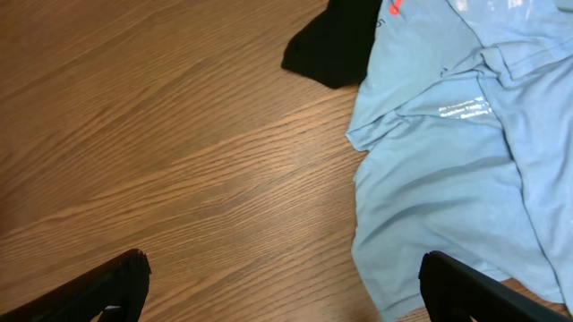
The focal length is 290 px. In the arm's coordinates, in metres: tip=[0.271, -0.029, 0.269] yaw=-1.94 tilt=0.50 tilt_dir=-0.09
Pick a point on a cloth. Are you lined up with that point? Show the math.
Cloth: pixel (327, 53)
Where the gripper would land: (317, 197)
Offset right in the image ~ 0.012 m
Offset up in the image ~ 0.182 m
Image right, in the arm's axes = (cos(yaw), sin(yaw)) = (cos(-1.94), sin(-1.94)) = (-0.361, -0.933)
Image up, in the arm's axes = (-sin(yaw), cos(yaw)) = (0.933, -0.361)
Move = offset right * image right + offset up * image up = 0.012 * (-0.361, -0.933) + 0.182 * (0.933, -0.361) = (0.165, -0.077) m
Target = tip + move = (0.271, -0.029) + (0.165, -0.077) = (0.436, -0.106) m
Distance to move = sqrt(0.165**2 + (-0.077)**2) = 0.182 m
Lined up (within 0.02 m)? 0.182 >= 0.02, so no
